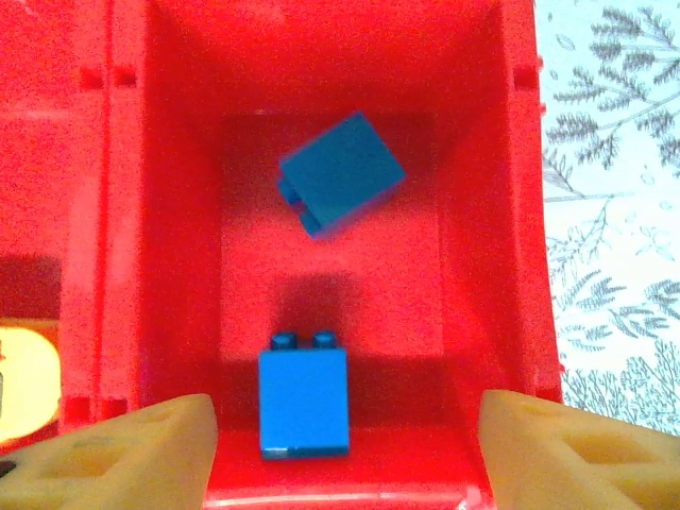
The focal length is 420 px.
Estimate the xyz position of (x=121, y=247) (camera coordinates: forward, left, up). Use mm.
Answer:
(108, 58, 2)

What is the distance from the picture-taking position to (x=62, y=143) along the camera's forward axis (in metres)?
0.186

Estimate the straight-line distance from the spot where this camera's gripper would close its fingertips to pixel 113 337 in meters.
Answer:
0.063

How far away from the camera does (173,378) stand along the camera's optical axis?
12.8cm

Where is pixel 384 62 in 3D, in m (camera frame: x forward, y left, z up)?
(0.150, -0.015, 0.070)

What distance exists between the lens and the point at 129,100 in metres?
0.112

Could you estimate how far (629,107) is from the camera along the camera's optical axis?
0.650 feet

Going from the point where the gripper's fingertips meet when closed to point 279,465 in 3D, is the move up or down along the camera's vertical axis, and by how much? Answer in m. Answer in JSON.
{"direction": "down", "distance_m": 0.040}

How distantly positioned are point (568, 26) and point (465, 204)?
12.5 cm

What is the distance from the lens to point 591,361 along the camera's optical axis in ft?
0.614

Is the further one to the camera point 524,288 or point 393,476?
point 393,476

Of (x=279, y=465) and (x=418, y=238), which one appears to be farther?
(x=418, y=238)

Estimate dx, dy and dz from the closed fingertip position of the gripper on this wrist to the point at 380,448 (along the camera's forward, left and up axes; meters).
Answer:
(0.067, -0.013, -0.040)

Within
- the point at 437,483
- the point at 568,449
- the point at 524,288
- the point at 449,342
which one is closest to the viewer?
the point at 568,449

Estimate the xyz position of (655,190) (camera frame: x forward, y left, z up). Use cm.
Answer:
(19.5, -14.8, 3.0)

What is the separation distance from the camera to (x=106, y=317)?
0.350ft

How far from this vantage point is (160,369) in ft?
0.392

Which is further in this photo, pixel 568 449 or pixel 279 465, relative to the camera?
pixel 279 465

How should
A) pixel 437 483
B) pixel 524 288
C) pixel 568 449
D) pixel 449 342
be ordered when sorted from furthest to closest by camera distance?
pixel 449 342 → pixel 437 483 → pixel 524 288 → pixel 568 449

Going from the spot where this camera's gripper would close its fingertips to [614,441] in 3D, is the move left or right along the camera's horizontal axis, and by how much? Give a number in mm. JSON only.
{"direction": "right", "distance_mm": 45}

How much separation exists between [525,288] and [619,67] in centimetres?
15.9

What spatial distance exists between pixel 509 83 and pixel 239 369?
14.9cm

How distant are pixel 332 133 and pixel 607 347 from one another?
156 millimetres

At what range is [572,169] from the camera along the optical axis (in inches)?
7.67

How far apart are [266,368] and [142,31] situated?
0.367 ft

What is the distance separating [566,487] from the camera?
60 mm

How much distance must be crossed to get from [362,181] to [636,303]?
0.466ft
